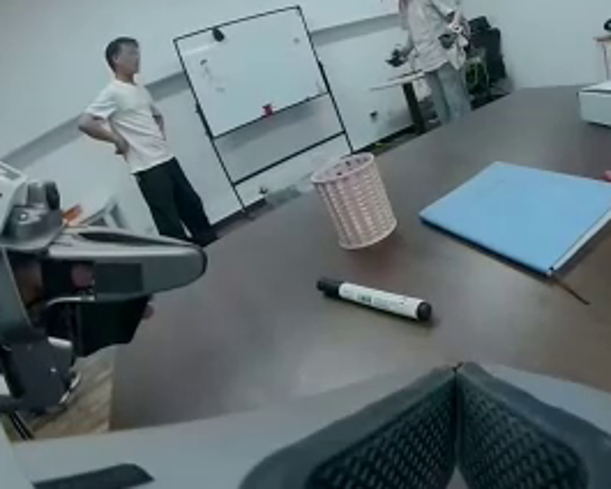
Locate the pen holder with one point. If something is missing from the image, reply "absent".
(351, 201)
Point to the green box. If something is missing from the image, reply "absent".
absent
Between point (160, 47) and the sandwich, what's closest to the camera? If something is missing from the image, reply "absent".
absent
